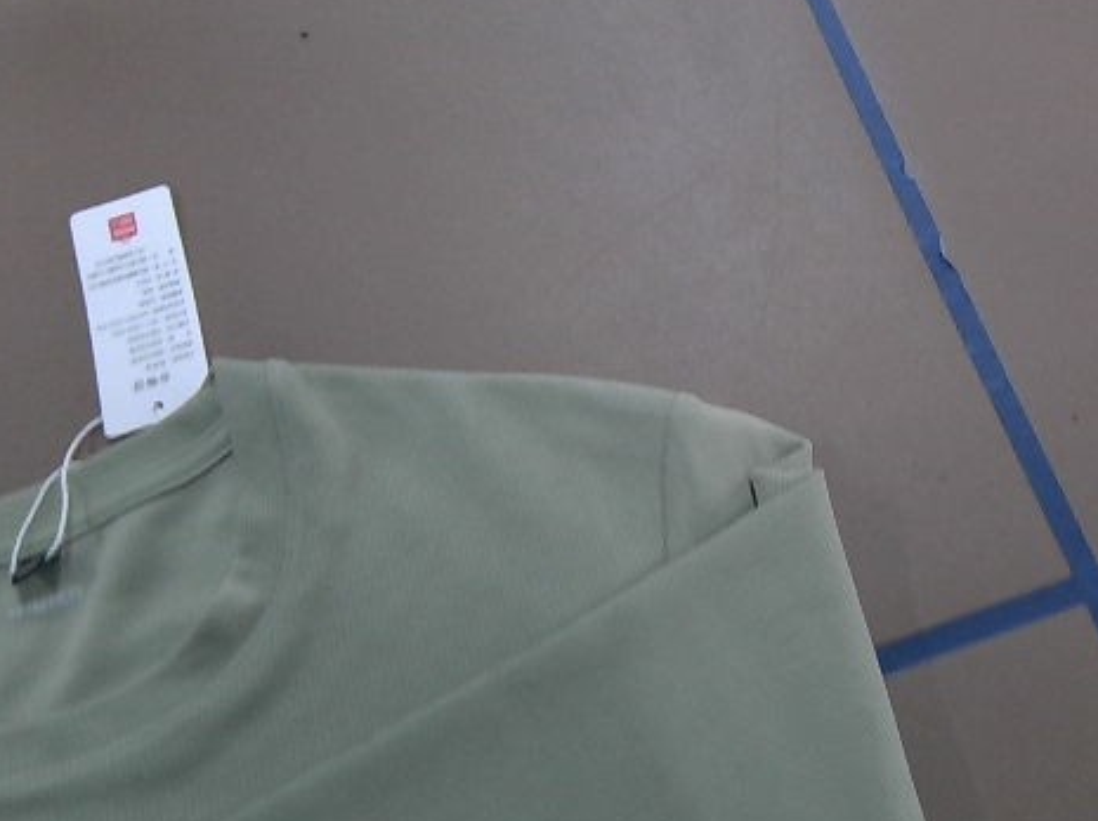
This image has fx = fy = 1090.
Question: Wider than 1 inch? I mean the tag near [133, 270]. Return a boolean.
Answer: true

